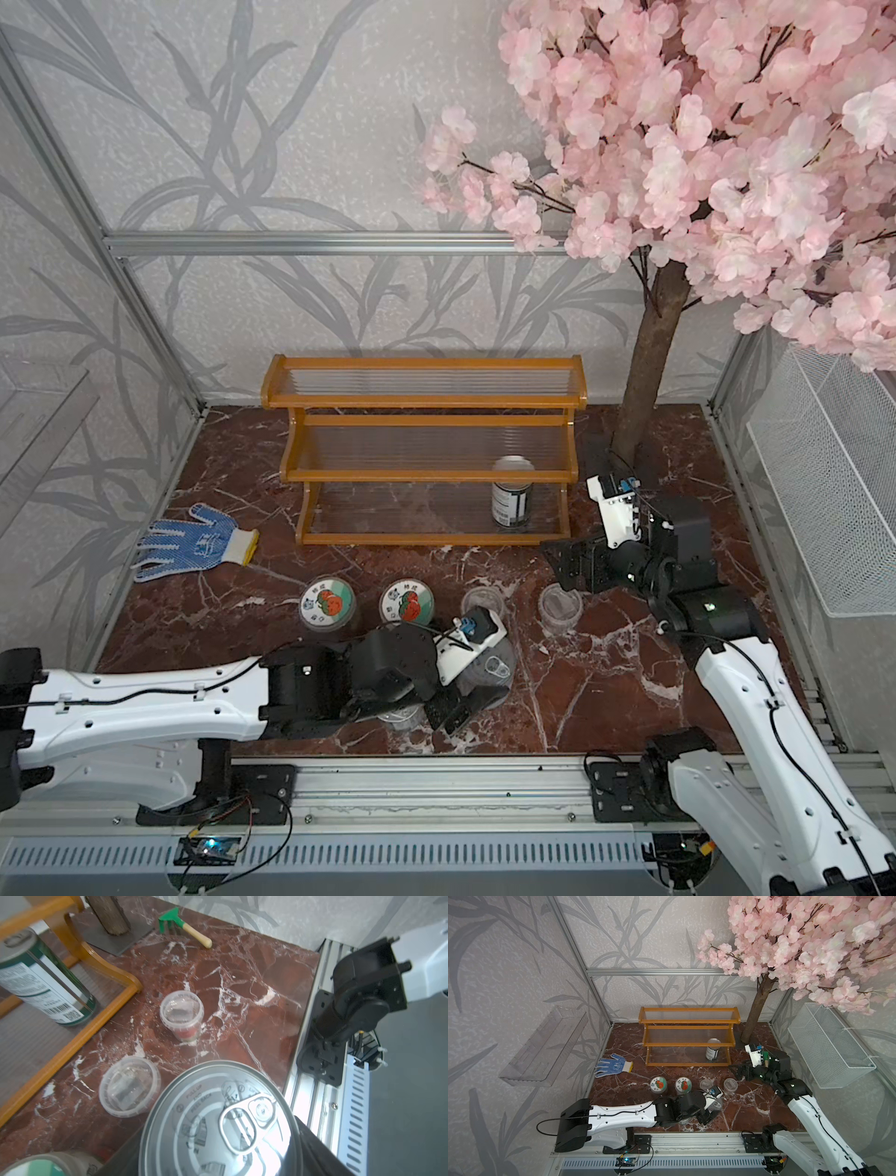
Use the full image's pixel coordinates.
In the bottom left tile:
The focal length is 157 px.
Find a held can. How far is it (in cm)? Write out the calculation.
Position in the image: (205, 1104)
Endpoints: (147, 1117), (295, 1117)
Size in the image = 295 - 147 = 148 px
Real size ≈ 7.4 cm
Depth = focal length * real size / size in the image = 157 * 7.4 / 148 = 7.8 cm
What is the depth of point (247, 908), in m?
0.508
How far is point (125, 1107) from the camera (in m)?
0.187
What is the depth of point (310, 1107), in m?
0.254
